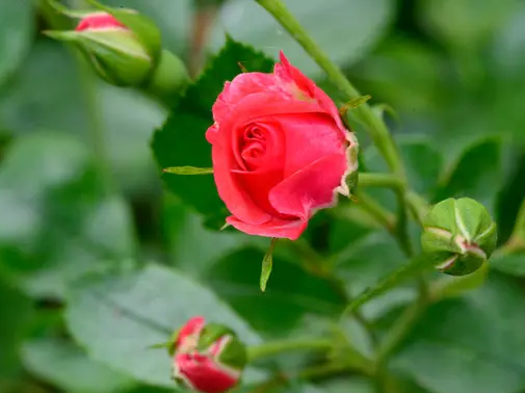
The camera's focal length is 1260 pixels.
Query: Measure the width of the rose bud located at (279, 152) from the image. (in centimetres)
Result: About 3.2 cm across.
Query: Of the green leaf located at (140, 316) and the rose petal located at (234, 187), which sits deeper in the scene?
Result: The green leaf, by depth.
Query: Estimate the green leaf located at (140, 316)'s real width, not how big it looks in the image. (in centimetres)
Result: About 3.4 cm, judging by the image.
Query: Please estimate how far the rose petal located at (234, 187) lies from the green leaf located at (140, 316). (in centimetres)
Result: Estimated: 11.0 cm.
